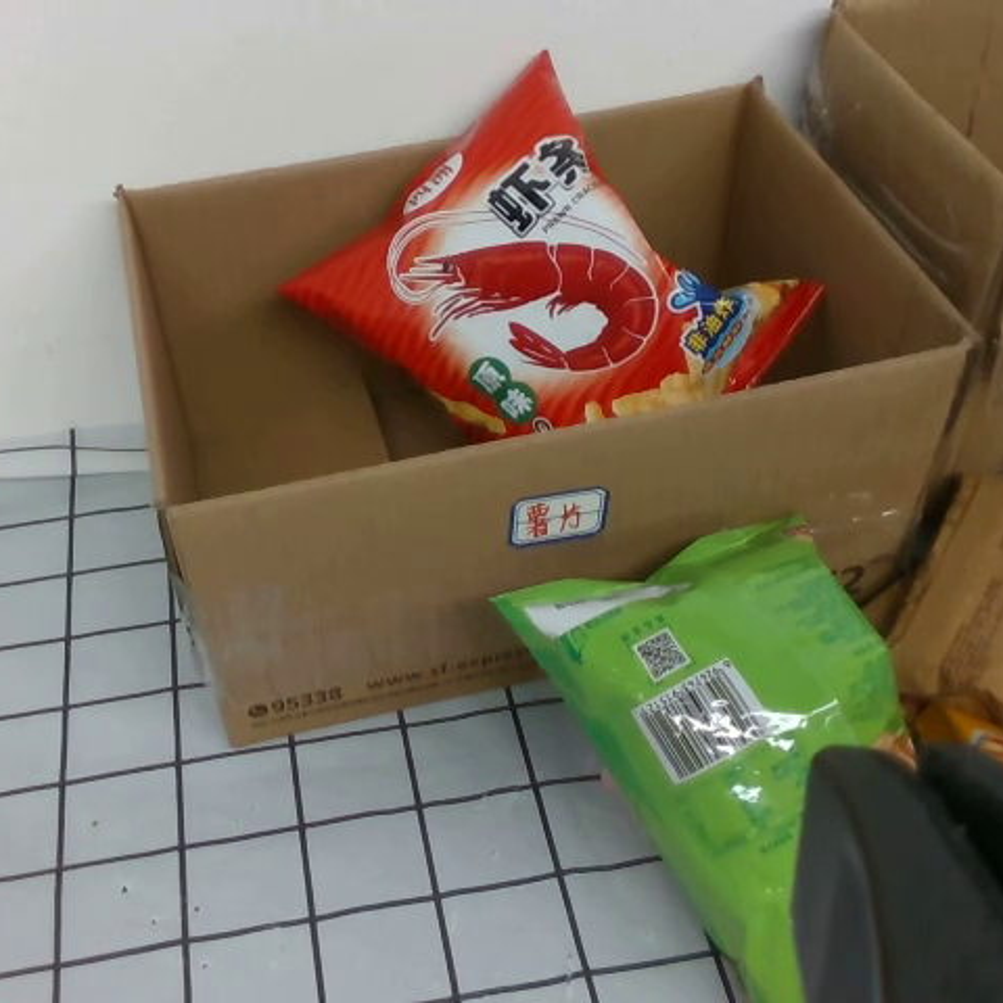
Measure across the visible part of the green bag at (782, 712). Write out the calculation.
Physical span: about 10.2 cm
Endpoints: (636, 807), (887, 646)
Apparent span = sqrt((887 - 636)^2 + (807 - 646)^2) = 298 px
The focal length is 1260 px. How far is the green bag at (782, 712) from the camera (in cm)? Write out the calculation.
Depth = focal length * physical span / apparent span = 1260 * 10.2 / 298 = 43.1 cm
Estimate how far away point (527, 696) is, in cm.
55.6
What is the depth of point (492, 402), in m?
0.564
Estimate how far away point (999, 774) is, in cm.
10.3
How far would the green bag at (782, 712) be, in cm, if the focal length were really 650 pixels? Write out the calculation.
Depth = focal length * physical span / apparent span = 650 * 10.2 / 298 = 22.2 cm
